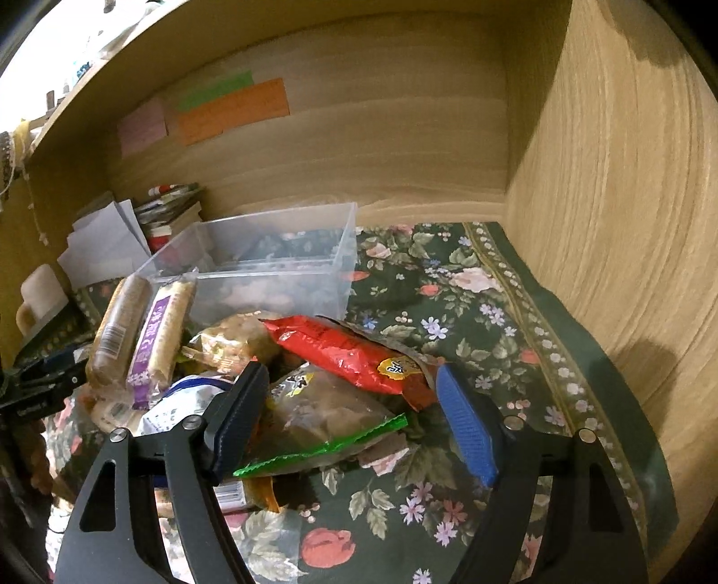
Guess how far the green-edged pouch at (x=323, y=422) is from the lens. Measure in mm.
122 millimeters
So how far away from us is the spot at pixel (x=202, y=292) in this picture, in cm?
24 centimeters
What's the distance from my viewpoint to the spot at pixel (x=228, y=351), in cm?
18 centimeters
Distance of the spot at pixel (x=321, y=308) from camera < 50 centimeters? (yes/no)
yes
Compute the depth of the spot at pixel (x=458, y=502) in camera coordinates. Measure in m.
0.11 meters
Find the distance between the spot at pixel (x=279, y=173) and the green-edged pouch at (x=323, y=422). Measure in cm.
38 centimeters
